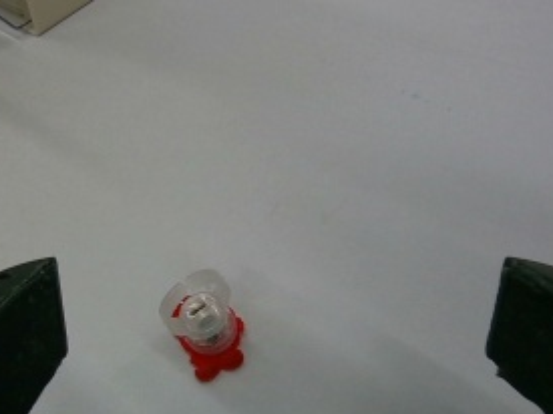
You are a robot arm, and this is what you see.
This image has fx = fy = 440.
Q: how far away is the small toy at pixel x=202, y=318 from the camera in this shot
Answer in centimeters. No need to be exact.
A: 13 cm
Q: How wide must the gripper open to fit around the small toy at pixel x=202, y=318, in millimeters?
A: 18 mm
